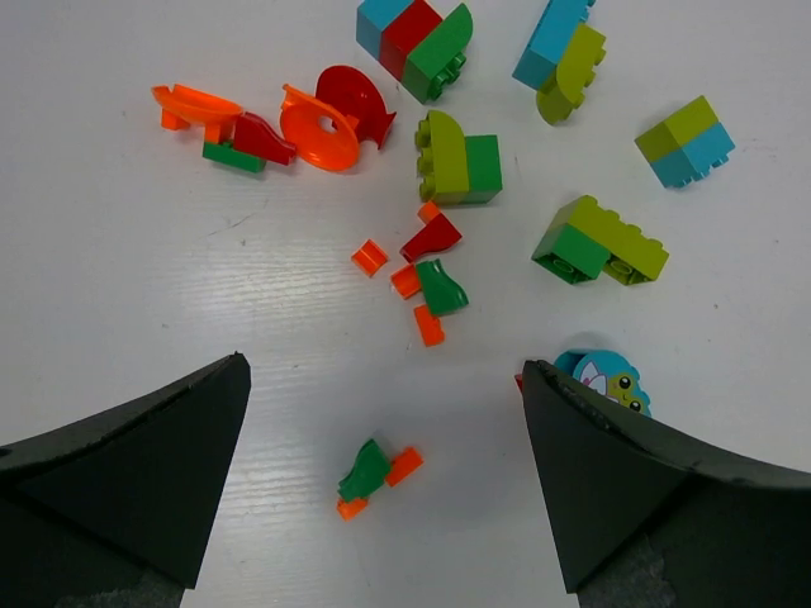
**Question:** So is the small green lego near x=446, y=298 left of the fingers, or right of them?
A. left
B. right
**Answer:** B. right

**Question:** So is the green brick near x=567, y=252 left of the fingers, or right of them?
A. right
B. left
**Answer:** A. right

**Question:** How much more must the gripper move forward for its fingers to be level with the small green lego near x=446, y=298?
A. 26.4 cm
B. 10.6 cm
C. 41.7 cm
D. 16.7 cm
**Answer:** B. 10.6 cm

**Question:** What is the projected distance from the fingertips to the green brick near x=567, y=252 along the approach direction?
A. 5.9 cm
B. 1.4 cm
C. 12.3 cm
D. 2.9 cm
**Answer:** C. 12.3 cm

